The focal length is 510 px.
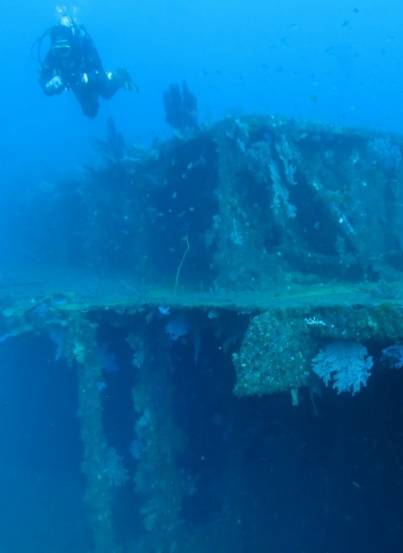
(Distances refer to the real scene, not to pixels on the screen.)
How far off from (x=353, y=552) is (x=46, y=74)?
9.16 meters

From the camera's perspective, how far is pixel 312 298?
354 centimetres

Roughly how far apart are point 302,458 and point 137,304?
1.72 metres

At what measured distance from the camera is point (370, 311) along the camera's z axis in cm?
238

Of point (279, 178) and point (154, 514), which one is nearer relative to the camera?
point (154, 514)

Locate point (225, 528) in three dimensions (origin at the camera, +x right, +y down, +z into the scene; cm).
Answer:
(20, 211, 404)

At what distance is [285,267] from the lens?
5180mm

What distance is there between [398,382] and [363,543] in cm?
114

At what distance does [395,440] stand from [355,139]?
421 centimetres

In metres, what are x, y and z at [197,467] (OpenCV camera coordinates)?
(-0.03, 1.63, 4.19)

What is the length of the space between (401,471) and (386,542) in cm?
51

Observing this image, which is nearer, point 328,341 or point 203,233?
point 328,341

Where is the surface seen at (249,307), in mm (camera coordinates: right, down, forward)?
(299, 197, 3124)

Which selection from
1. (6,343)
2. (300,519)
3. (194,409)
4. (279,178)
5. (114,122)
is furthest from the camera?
(114,122)

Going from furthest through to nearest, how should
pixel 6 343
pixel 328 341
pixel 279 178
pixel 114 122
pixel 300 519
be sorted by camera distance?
pixel 114 122 → pixel 6 343 → pixel 279 178 → pixel 300 519 → pixel 328 341

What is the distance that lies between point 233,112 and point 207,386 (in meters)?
3.35

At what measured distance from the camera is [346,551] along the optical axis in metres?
3.07

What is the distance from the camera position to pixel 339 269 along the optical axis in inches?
192

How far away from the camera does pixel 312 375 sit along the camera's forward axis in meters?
2.65

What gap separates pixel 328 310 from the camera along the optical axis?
2.58 meters

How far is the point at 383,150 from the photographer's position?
6.18 metres

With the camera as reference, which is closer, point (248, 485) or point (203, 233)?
point (248, 485)

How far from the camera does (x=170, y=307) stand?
3.77 m
